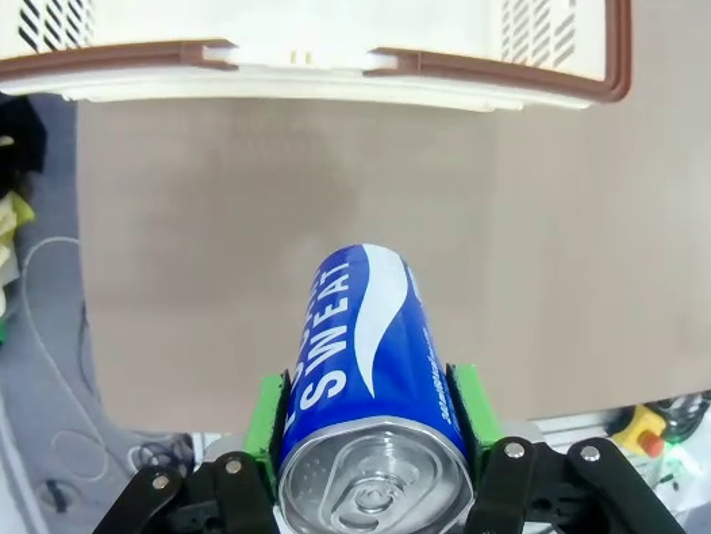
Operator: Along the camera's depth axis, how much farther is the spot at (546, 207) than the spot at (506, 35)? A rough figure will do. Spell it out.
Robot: nine centimetres
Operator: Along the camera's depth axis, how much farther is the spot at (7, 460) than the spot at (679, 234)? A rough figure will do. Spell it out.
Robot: eighty-five centimetres
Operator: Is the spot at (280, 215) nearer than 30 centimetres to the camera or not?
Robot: nope
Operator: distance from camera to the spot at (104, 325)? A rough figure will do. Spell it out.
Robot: forty-five centimetres
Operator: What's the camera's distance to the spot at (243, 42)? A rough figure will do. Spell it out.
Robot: forty centimetres
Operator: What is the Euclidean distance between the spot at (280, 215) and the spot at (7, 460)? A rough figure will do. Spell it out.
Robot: one hundred sixty-eight centimetres
